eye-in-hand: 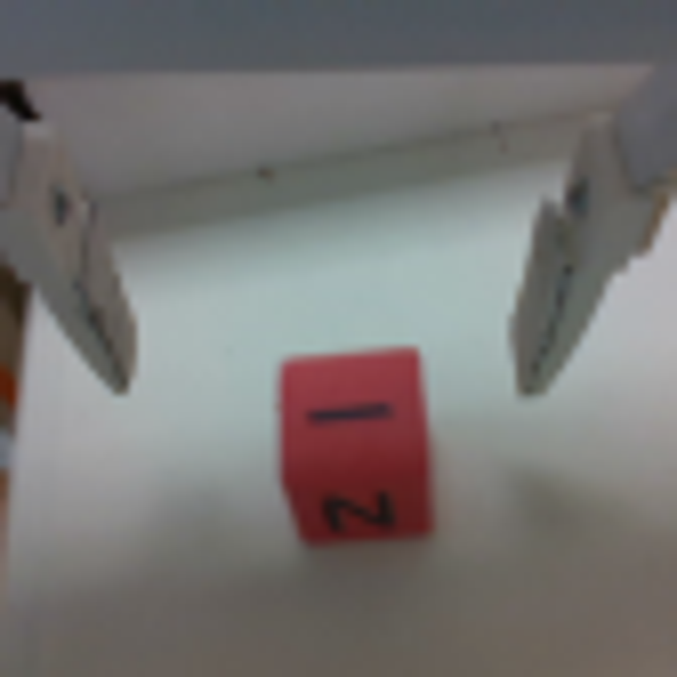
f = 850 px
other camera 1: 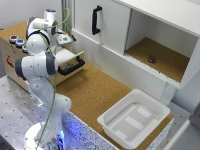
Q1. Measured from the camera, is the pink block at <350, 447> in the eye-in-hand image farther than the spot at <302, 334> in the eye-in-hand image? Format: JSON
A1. {"answer": false}

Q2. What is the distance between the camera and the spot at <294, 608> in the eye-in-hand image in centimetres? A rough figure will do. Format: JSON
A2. {"answer_cm": 21}

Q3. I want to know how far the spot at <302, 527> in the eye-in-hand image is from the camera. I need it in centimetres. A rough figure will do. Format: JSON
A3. {"answer_cm": 21}

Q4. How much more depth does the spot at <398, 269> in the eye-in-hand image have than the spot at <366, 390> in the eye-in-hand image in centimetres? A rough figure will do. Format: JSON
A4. {"answer_cm": 7}

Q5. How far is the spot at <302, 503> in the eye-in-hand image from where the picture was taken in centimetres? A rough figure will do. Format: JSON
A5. {"answer_cm": 20}

